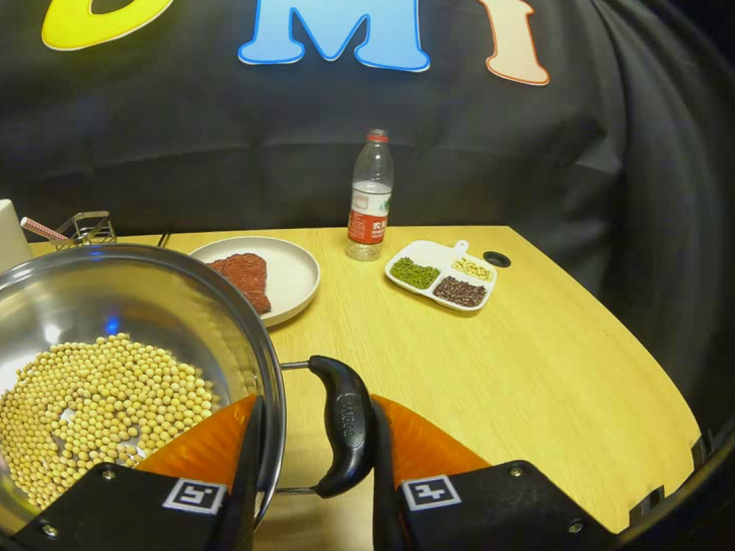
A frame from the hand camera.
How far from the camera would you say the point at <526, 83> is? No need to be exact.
53 centimeters
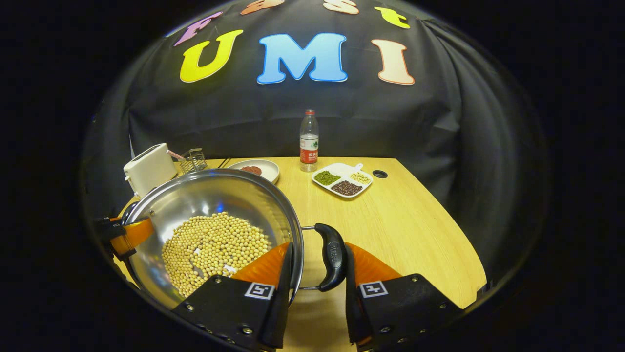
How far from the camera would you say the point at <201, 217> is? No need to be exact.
21 centimeters
